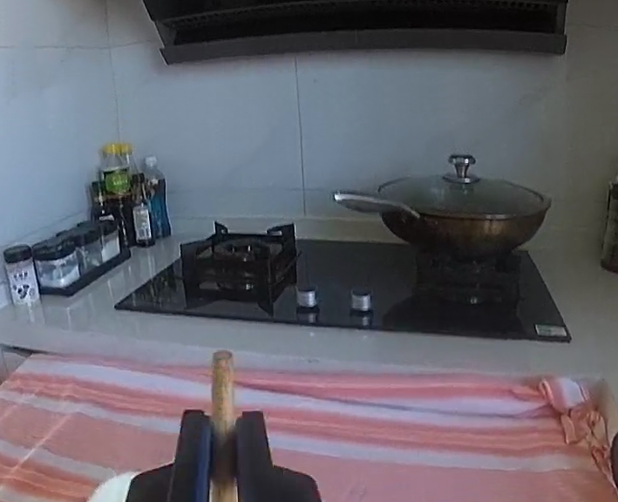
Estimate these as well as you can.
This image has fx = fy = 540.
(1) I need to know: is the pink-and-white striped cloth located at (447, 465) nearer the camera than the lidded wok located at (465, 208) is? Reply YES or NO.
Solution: YES
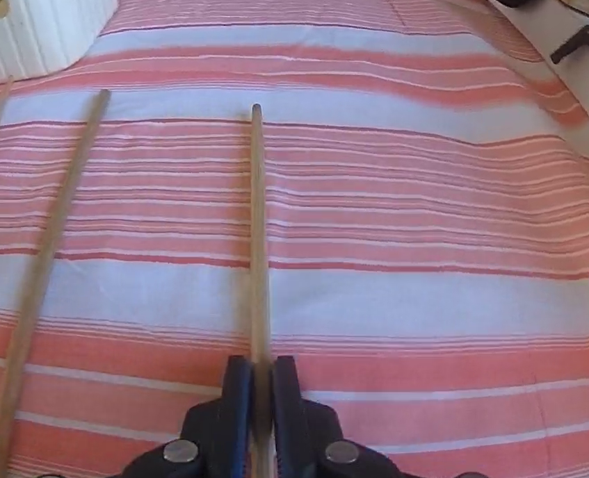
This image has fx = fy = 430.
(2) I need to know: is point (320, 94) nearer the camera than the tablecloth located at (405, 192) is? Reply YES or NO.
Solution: NO
